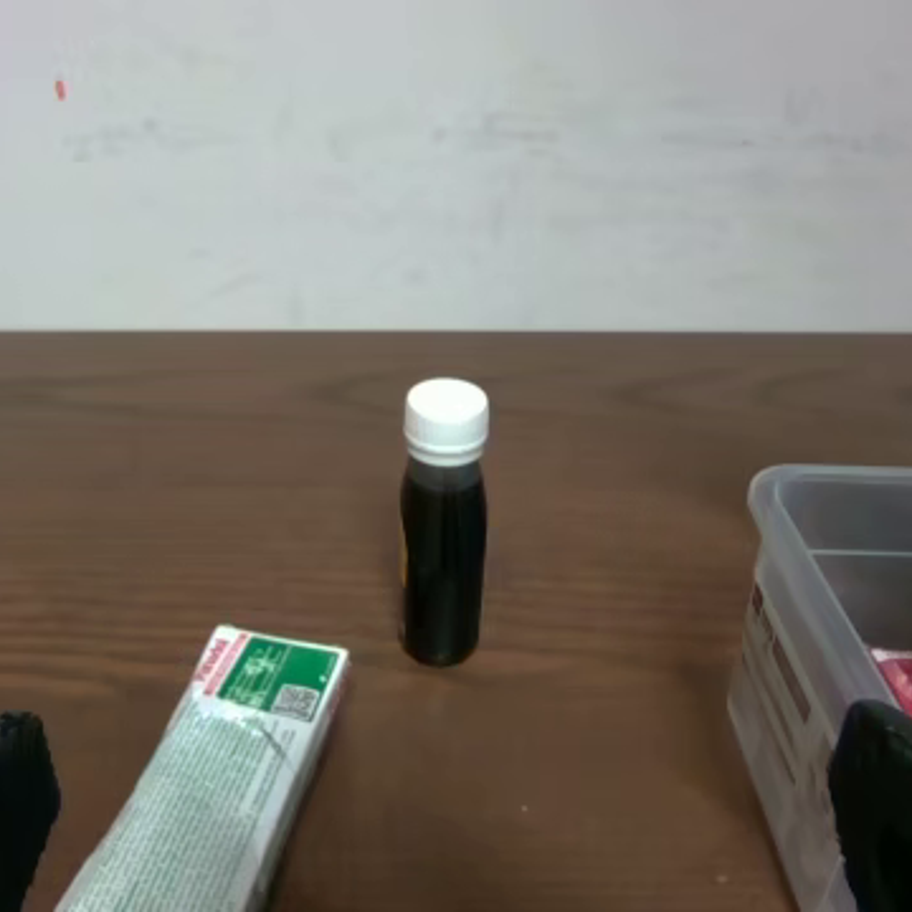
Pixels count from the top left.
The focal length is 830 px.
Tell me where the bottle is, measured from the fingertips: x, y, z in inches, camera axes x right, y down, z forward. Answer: (0.3, -2.0, 7.5)
